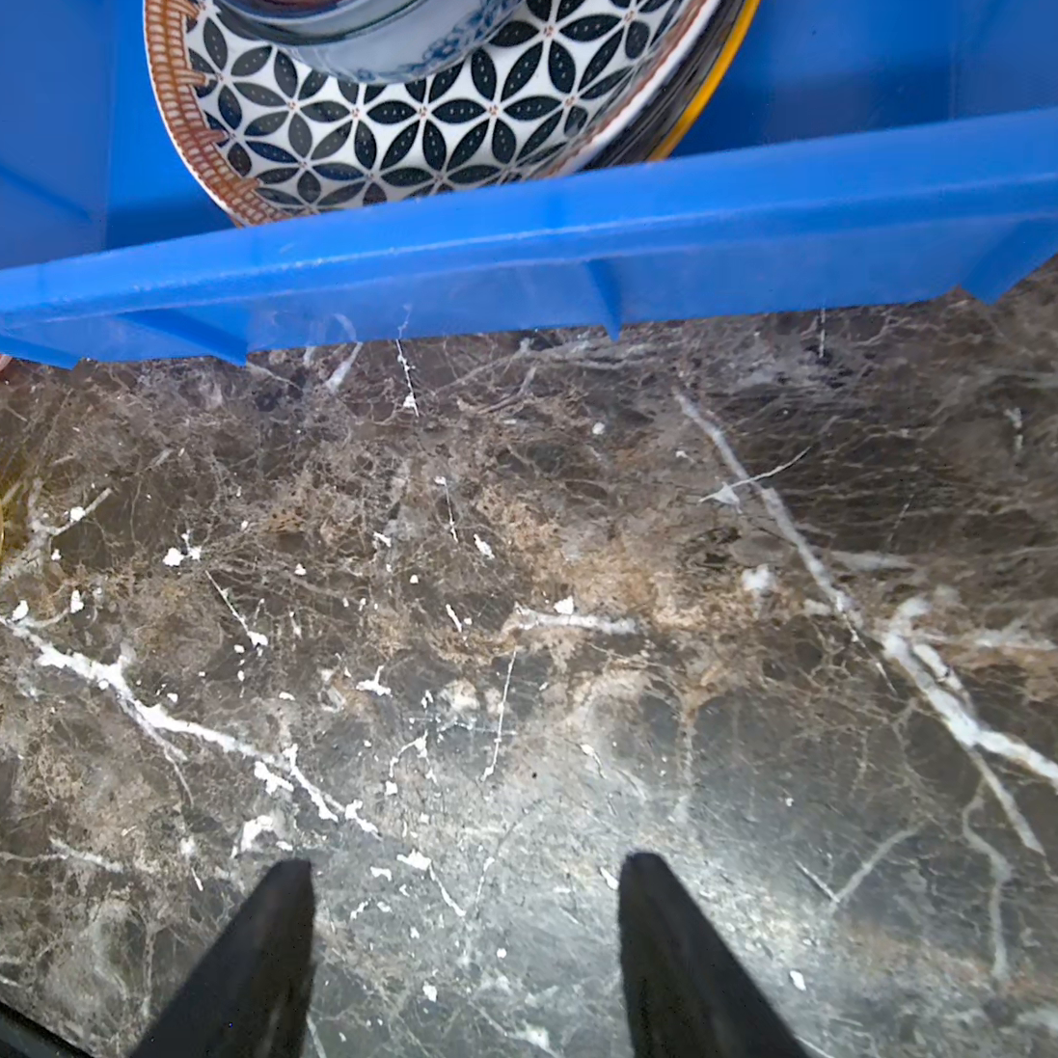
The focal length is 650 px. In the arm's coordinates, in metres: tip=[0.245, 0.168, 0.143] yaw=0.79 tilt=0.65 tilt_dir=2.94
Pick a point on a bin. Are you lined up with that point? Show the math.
Bin: pixel (443, 270)
Going straight down, the gripper lands at: (613, 709)
Offset right in the picture ≈ -0.021 m
Offset up in the picture ≈ 0.108 m
Picture right, in the arm's axes = (cos(yaw), sin(yaw)) = (cos(0.79), sin(0.79)) = (0.704, 0.710)
Picture up, in the arm's axes = (-sin(yaw), cos(yaw)) = (-0.710, 0.704)
Move = offset right · picture right + offset up · picture up = -0.021 · (0.704, 0.710) + 0.108 · (-0.710, 0.704) = (-0.091, 0.061) m
New position = tip + move = (0.245, 0.168) + (-0.091, 0.061) = (0.154, 0.229) m
Distance to move = √((-0.091)² + 0.061²) = 0.110 m
Lined up (within 0.02 m)? 0.110 ≥ 0.02, so no
